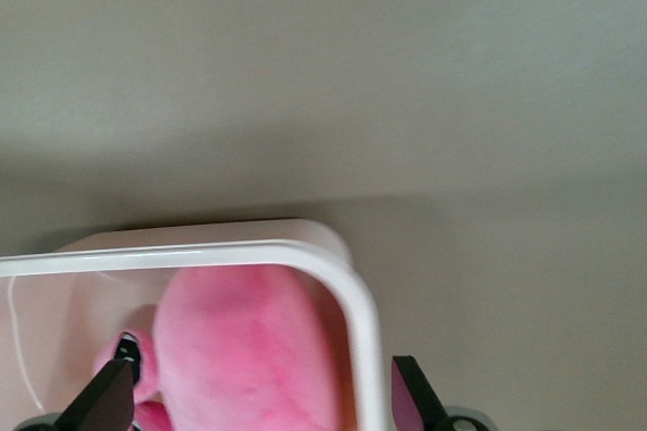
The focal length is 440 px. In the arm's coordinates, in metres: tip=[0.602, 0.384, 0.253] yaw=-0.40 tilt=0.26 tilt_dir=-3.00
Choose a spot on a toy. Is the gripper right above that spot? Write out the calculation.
Toy: pixel (237, 362)
Spot straight below the gripper: (311, 261)
Error right in the image ≈ -0.057 m
Error up in the image ≈ -0.090 m
Image right, in the arm's axes = (cos(yaw), sin(yaw)) = (cos(-0.40), sin(-0.40)) = (0.921, -0.389)
Image up, in the arm's axes = (-sin(yaw), cos(yaw)) = (0.389, 0.921)
Move = error right × image right + error up × image up = -0.057 × (0.921, -0.389) + (-0.090) × (0.389, 0.921) = (-0.088, -0.061) m
Goal = tip + move = (0.602, 0.384) + (-0.088, -0.061) = (0.514, 0.323) m
Length of the move = √((-0.088)² + (-0.061)²) = 0.107 m
Lined up (within 0.02 m)? 0.107 ≥ 0.02, so no
